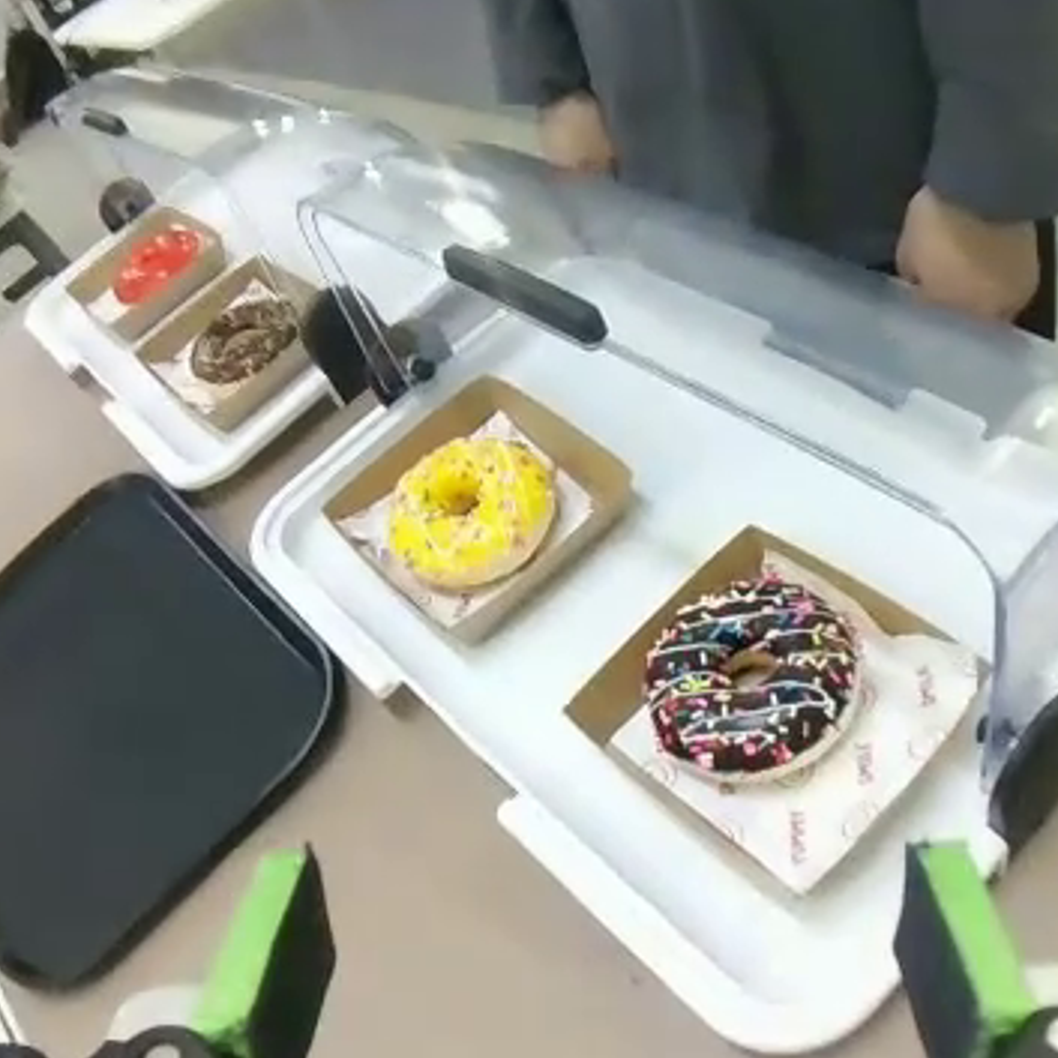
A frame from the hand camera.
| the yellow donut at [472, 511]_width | 0.090 meters |
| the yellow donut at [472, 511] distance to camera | 0.600 meters |
